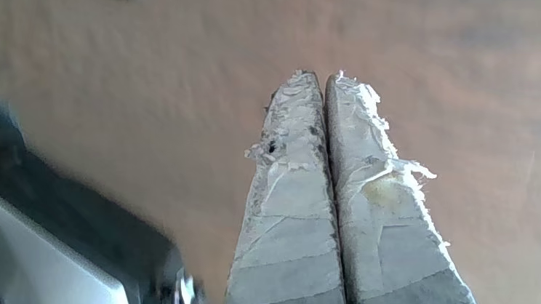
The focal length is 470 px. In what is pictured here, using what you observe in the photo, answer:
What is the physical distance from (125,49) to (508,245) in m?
0.574

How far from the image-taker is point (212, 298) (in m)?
0.673

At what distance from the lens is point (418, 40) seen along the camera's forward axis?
1.837ft

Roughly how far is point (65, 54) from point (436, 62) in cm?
45.5

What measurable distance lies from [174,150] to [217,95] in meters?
0.091

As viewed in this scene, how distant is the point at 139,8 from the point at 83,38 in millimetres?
78

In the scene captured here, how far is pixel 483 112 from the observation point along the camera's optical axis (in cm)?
58.8

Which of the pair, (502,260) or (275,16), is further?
(502,260)

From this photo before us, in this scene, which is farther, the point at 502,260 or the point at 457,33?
the point at 502,260

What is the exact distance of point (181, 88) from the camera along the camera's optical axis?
1.901 ft

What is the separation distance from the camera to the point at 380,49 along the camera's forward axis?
0.564 metres

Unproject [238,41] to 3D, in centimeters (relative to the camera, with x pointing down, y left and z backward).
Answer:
(-13.4, 3.8, -56.1)

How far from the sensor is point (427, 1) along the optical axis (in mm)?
546

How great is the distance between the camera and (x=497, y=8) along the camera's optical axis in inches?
21.59

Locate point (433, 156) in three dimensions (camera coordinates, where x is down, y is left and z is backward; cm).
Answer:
(0.6, -21.3, -60.6)

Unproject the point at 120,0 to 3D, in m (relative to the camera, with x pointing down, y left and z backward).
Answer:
(-0.180, 0.178, -0.546)

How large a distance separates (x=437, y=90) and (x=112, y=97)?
16.03 inches

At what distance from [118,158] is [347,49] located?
1.057ft

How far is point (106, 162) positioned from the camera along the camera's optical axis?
0.610m

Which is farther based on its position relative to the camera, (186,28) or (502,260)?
(502,260)

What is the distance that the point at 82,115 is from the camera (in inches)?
23.22
